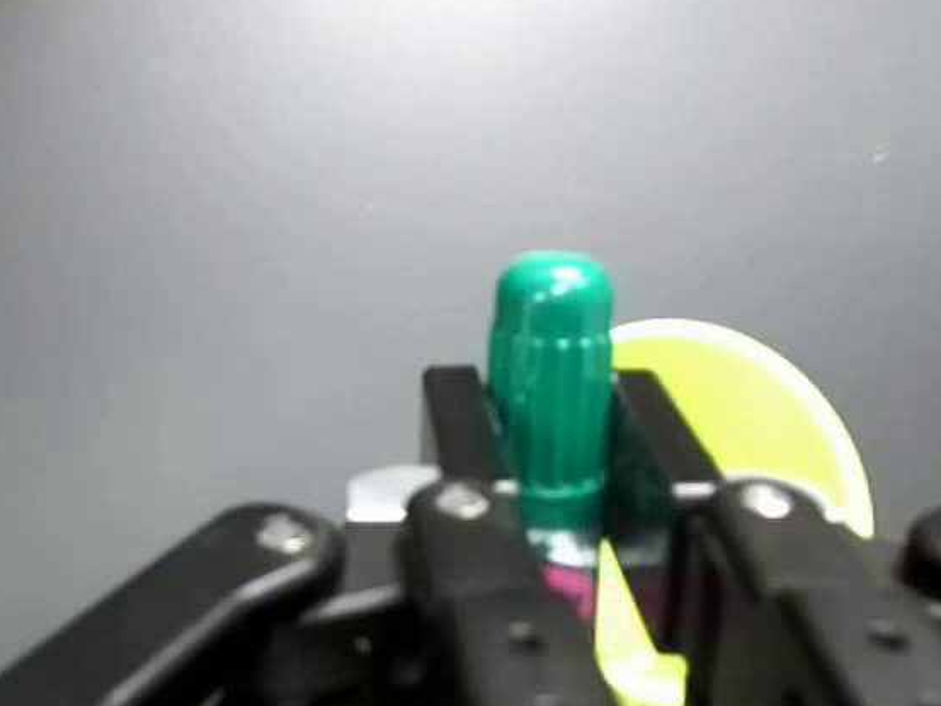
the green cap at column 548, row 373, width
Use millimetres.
16
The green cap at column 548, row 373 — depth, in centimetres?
16.0
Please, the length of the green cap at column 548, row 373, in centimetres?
3.6
